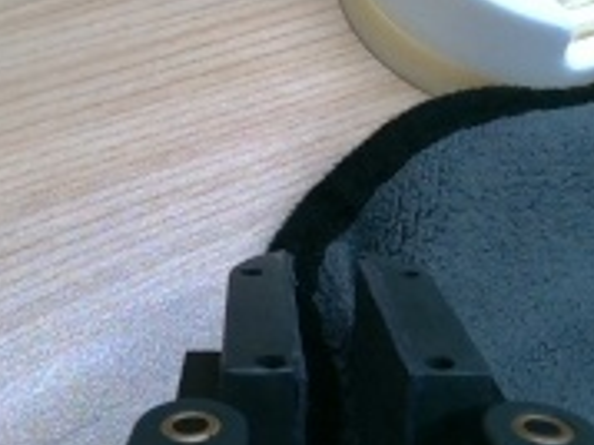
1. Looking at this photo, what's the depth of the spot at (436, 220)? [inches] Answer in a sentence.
That's 4.6 inches.
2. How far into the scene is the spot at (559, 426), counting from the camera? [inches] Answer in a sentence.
The camera is 2.7 inches from the spot at (559, 426).
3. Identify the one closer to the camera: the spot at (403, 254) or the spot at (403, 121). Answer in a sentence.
The spot at (403, 254) is closest.
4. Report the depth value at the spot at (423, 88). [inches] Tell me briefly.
6.3 inches, roughly.
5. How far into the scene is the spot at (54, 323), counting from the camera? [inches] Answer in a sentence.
It's 4.2 inches away.
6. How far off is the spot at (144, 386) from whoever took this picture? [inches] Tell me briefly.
Around 4.1 inches.
